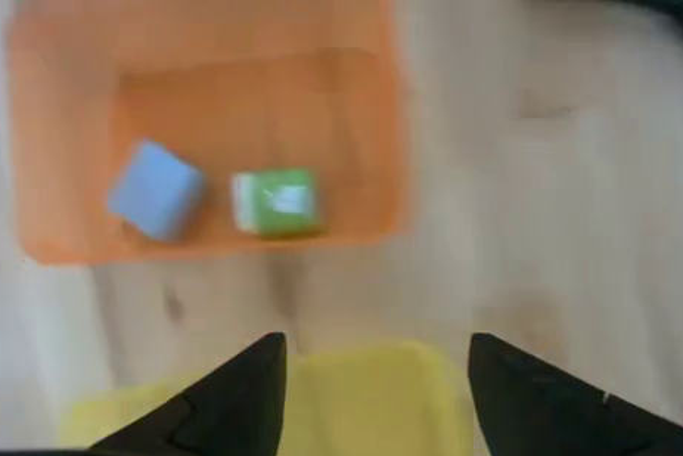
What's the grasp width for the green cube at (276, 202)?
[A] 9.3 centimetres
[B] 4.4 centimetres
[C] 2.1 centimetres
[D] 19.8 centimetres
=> B
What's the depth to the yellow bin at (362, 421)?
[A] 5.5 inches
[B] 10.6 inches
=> B
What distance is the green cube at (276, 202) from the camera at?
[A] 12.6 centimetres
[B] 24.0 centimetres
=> B
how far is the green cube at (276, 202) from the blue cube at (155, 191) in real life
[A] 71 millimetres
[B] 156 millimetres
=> A
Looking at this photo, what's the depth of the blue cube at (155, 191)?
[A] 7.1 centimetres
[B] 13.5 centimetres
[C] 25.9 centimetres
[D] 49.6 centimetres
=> C
